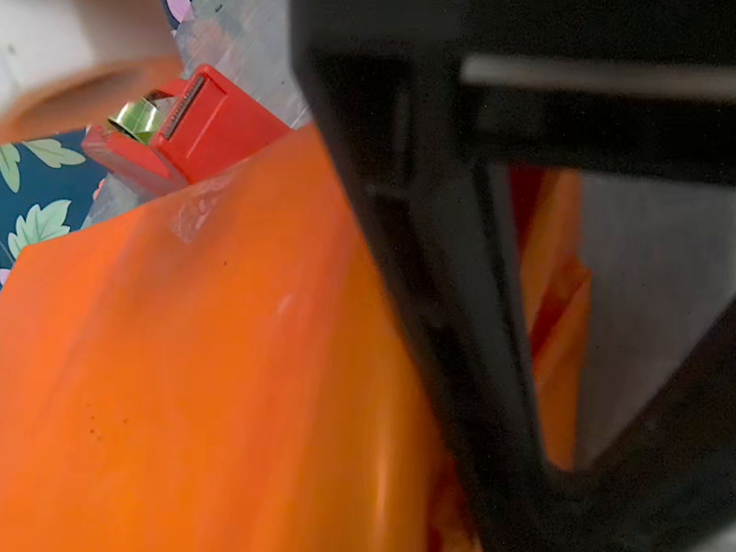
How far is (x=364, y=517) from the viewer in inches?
3.02

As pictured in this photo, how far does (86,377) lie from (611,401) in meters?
0.140

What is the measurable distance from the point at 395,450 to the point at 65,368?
129 millimetres

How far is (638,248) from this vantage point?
0.159 m

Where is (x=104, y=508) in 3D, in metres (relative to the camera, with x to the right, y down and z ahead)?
(-0.058, 0.047, 0.110)

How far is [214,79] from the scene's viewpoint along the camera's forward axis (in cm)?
25.2

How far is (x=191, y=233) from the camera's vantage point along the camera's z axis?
0.151m

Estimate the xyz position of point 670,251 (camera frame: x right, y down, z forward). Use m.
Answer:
(0.075, -0.005, 0.152)

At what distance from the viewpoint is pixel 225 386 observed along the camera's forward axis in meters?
0.105

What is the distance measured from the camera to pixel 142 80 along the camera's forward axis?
0.078 m

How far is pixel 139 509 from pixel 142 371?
0.037m

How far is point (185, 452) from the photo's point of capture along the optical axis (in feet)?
0.336

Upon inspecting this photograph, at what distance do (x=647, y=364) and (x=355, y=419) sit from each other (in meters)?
0.089

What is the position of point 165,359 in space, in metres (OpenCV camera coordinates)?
(-0.050, 0.019, 0.127)

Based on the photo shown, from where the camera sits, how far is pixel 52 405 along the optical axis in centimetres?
15.3

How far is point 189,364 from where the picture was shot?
0.388ft
